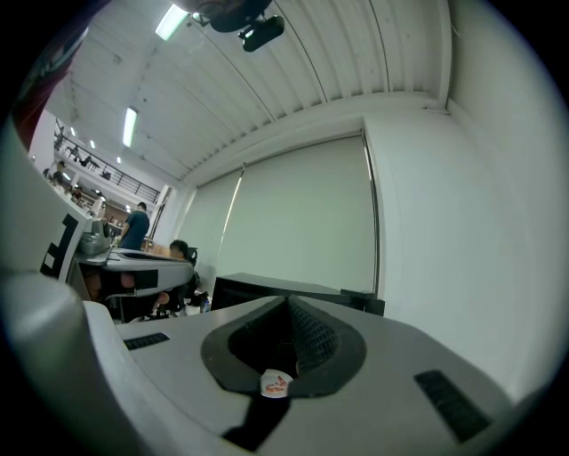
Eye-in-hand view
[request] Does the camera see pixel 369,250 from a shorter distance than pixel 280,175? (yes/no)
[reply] yes
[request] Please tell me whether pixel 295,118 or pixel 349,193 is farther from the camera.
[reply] pixel 295,118
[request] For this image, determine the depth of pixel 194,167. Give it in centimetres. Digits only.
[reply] 284
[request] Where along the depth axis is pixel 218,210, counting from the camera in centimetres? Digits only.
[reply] 211
